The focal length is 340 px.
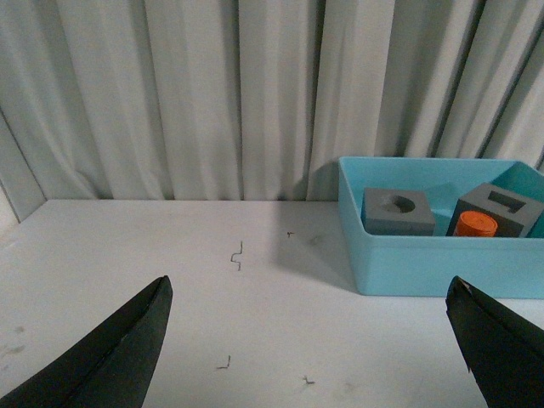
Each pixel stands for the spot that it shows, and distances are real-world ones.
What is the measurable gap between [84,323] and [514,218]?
1.908 feet

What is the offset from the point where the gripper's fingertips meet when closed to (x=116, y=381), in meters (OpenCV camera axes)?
(-0.042, 0.015, -0.030)

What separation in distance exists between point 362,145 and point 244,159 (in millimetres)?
209

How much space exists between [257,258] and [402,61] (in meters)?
0.38

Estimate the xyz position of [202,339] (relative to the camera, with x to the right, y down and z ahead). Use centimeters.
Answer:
(-8.1, 15.2, 39.5)

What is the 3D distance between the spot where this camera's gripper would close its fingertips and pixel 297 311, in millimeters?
348

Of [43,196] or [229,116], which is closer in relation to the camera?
[229,116]

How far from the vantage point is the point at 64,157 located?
23.91 inches

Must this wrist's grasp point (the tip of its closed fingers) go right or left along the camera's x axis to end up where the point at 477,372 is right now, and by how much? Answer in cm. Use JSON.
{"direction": "right", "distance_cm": 4.4}

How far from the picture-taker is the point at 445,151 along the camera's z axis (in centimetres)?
60.1

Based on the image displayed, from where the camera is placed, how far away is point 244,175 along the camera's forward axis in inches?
24.82

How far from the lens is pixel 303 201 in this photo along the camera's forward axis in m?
0.66

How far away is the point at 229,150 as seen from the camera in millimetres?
605

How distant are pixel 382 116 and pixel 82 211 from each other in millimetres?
566

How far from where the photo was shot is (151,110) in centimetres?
57.0

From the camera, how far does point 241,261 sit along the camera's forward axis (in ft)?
1.68

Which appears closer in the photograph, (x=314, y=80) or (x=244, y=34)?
(x=244, y=34)

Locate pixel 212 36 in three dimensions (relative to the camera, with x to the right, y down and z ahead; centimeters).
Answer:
(-8.9, -25.7, 50.2)

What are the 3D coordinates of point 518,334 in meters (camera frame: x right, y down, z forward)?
(0.055, 0.028, 0.074)

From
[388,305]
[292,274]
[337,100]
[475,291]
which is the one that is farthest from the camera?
[337,100]

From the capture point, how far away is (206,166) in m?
0.62

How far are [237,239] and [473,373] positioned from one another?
1.586 feet

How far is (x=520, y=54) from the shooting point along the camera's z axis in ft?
1.66

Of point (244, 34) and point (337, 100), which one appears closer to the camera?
point (244, 34)

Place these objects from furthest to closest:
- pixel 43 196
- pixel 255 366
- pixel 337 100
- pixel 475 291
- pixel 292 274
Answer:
pixel 43 196, pixel 337 100, pixel 292 274, pixel 255 366, pixel 475 291

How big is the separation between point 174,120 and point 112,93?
102 millimetres

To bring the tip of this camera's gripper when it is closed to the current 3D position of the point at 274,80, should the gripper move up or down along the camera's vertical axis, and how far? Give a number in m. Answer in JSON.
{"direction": "up", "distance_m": 0.222}
